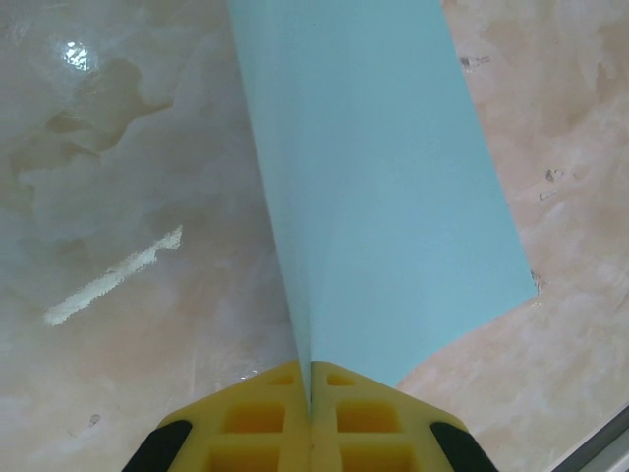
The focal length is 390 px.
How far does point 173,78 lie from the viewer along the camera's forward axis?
15.2cm

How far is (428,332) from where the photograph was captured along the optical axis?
0.191 meters

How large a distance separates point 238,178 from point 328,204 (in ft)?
0.134

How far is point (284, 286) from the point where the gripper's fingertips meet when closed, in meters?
0.080

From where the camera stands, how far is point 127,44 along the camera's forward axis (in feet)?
0.483

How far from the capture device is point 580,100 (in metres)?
0.196

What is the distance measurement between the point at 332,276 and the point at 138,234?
8.5 centimetres

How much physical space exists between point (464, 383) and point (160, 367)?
0.150 metres

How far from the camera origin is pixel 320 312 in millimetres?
177

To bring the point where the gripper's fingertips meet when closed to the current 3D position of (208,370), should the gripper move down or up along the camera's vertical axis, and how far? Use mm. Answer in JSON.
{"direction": "down", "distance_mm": 23}

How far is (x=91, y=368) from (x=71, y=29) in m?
0.132

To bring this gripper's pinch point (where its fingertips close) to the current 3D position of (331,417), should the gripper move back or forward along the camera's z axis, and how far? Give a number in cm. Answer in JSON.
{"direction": "back", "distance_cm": 2.9}

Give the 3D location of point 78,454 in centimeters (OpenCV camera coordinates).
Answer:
(-9.7, 9.1, 16.1)

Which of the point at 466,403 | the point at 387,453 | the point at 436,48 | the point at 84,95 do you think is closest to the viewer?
the point at 387,453

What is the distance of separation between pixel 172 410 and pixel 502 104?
0.686ft

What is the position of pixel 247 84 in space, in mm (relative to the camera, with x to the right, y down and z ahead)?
(-25, -64, 159)

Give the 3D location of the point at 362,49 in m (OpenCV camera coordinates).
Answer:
(0.023, -0.083, 0.167)

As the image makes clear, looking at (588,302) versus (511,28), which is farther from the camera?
(588,302)

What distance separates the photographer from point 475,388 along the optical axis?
20.1 cm

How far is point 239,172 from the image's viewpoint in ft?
0.533

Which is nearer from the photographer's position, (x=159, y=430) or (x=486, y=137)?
(x=159, y=430)

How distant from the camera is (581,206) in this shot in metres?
0.204

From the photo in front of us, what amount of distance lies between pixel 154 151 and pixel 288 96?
2.33 inches

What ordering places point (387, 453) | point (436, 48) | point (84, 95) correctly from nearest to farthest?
point (387, 453), point (84, 95), point (436, 48)

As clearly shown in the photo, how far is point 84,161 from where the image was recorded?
149 millimetres

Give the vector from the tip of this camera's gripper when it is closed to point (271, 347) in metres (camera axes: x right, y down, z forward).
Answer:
(-0.017, 0.015, 0.081)
